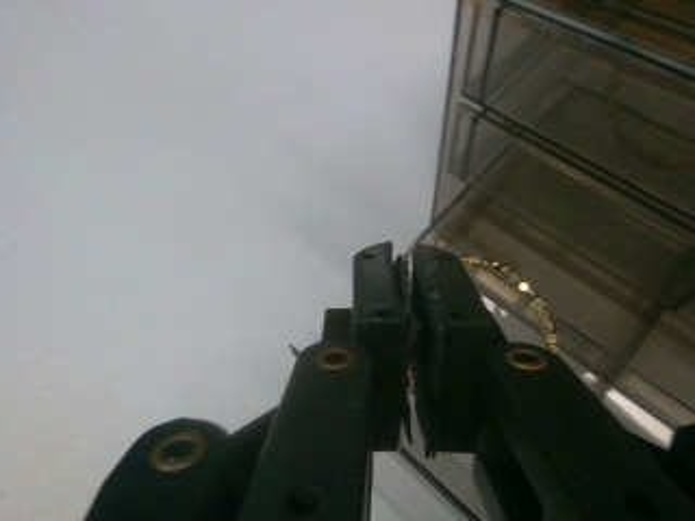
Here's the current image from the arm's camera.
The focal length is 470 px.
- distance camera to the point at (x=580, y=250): 141 millimetres
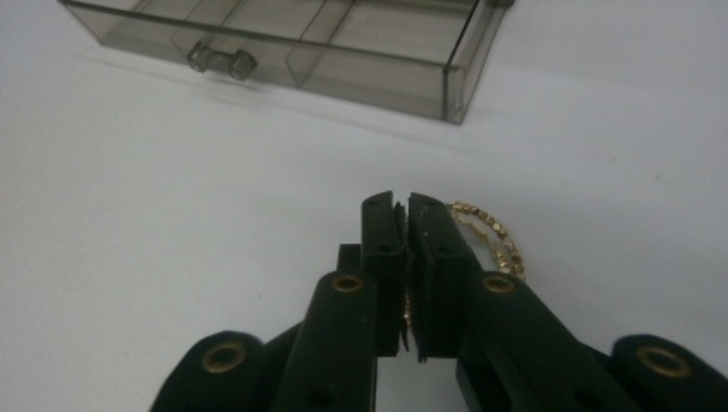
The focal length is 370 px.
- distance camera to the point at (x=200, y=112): 186 millimetres
